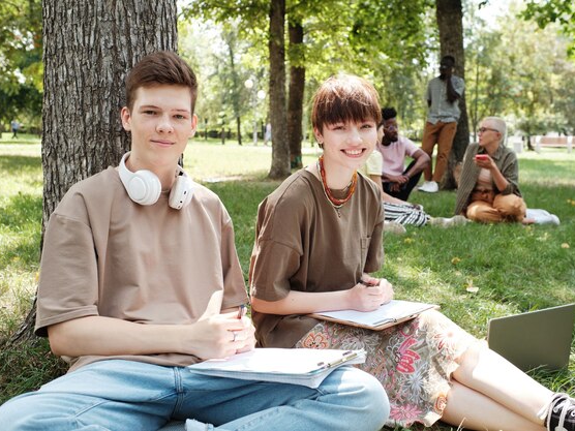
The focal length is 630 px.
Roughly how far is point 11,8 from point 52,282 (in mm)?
16195

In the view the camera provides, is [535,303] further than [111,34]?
Yes

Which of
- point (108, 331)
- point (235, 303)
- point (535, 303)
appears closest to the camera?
point (108, 331)

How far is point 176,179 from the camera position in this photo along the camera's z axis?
2.42 meters

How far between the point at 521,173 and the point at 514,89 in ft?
71.6

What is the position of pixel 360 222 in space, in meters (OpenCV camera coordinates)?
(0.34, 0.03, 2.94)

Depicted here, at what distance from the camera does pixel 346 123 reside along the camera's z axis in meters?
2.75

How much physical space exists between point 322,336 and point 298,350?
370mm

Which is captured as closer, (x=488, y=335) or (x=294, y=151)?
(x=488, y=335)

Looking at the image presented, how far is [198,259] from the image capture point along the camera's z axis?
2.42 metres

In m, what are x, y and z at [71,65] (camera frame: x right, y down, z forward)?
(-1.01, -0.70, 2.99)

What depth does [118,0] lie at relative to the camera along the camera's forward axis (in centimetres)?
294

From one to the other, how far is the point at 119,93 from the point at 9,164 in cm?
1287

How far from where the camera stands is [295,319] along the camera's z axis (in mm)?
2762

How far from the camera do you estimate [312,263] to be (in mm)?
2844

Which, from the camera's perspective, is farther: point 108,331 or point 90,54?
point 90,54

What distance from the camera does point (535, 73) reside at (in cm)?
3809

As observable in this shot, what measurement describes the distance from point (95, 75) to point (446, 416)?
2.18m

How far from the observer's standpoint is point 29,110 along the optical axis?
114 ft

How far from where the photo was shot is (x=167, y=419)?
2.21 metres

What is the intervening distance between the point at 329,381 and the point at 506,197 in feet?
18.4

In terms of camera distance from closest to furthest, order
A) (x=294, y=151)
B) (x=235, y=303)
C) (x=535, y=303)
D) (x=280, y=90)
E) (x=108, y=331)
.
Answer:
(x=108, y=331)
(x=235, y=303)
(x=535, y=303)
(x=280, y=90)
(x=294, y=151)

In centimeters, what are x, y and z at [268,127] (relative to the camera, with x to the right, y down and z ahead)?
(-142, -655, 4719)
